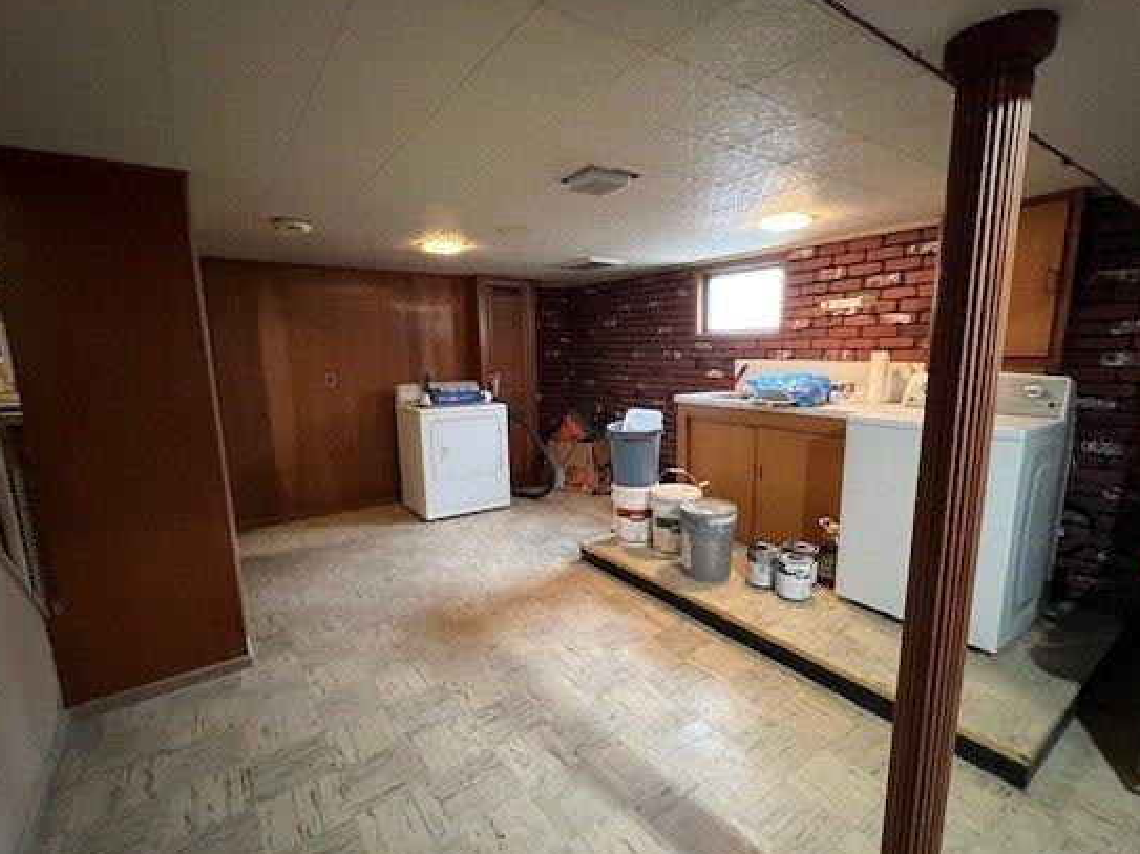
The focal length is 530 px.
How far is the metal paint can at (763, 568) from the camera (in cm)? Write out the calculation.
Edges: (764, 541), (758, 588)
Real size ≈ 25.5 cm
Size in the image = √((764 − 758)² + (588 − 541)²) = 47 px
Depth = focal length × real size ÷ size in the image = 530 × 25.5 ÷ 47 = 287.6 cm
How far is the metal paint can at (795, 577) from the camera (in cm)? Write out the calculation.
Edges: (795, 553), (795, 602)
Real size ≈ 25.1 cm
Size in the image = 602 − 553 = 49 px
Depth = focal length × real size ÷ size in the image = 530 × 25.1 ÷ 49 = 271.5 cm
